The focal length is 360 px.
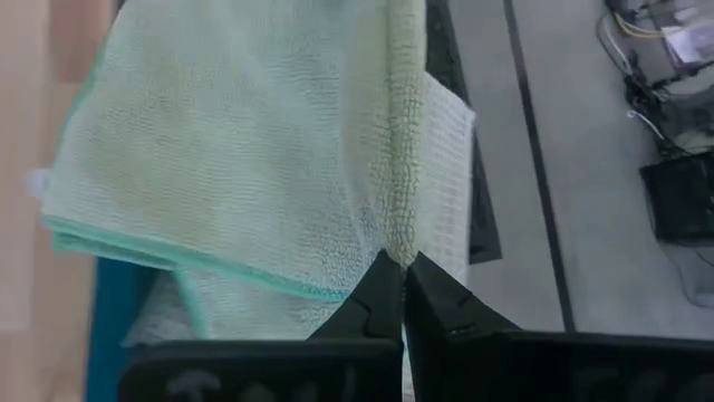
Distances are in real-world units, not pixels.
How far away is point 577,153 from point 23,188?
2.173 m

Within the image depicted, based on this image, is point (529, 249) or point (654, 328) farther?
point (654, 328)

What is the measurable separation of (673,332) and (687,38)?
75.73 inches

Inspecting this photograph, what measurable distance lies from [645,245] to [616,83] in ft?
3.237

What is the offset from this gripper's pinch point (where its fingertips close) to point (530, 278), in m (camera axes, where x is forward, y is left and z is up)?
(1.463, -0.741, -0.310)

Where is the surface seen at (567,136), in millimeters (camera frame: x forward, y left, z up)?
(1882, -1095, 350)

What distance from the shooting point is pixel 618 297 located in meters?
1.811

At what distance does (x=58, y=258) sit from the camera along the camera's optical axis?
0.669 ft

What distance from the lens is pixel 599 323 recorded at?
1711 mm

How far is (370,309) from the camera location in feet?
0.225

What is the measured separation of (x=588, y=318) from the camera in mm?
1683

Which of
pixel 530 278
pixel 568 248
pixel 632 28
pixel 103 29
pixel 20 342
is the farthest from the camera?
pixel 632 28

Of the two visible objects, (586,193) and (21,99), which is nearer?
(21,99)

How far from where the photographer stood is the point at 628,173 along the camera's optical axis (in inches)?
81.07

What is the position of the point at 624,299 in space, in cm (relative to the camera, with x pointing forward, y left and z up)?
(182.5, -135.6, -49.2)

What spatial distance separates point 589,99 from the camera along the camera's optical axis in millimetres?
2035

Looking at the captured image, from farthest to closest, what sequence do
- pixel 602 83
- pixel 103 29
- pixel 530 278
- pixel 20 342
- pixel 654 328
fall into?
1. pixel 602 83
2. pixel 654 328
3. pixel 530 278
4. pixel 103 29
5. pixel 20 342

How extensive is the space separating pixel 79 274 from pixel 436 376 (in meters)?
0.224

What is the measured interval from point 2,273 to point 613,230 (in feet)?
7.534

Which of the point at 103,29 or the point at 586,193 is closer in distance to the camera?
the point at 103,29

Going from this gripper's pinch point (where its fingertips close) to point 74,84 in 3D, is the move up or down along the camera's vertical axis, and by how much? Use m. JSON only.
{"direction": "up", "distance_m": 0.093}

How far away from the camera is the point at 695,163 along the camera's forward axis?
1.924 metres

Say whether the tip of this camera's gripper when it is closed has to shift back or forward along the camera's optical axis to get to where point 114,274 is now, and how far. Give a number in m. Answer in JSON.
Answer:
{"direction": "forward", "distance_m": 0.098}

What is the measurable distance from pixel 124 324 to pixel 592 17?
2.840 m

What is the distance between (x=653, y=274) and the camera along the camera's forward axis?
6.481ft

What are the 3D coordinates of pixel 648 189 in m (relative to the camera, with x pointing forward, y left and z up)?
(2.098, -1.704, 0.083)

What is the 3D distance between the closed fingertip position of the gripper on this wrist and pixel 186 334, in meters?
0.140
